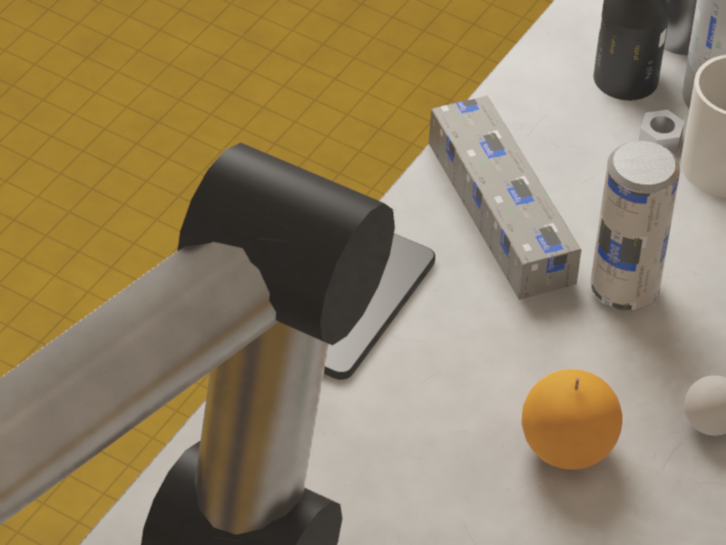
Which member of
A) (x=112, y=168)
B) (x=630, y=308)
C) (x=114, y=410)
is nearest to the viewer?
(x=114, y=410)

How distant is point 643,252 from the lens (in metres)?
2.01

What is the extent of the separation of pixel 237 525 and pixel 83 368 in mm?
193

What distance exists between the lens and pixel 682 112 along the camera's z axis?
2217 mm

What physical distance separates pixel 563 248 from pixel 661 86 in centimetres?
24.7

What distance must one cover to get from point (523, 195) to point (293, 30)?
1.62 meters

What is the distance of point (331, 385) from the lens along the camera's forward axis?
2002 millimetres

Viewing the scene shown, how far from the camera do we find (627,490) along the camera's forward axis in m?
1.95

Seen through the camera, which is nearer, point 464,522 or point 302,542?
point 302,542

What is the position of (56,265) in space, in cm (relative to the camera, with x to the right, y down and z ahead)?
(-37.6, -0.8, 336.1)

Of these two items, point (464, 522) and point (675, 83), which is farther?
point (675, 83)

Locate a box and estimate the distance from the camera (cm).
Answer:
(504, 197), 208.7 cm

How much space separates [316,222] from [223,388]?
0.456 feet

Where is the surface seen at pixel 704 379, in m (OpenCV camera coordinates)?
(0.246, 0.077, 1.968)

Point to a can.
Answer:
(634,224)

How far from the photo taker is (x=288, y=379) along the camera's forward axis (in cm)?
161.5

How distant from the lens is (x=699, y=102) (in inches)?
82.89

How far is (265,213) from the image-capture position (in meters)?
1.56

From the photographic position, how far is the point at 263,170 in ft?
5.17
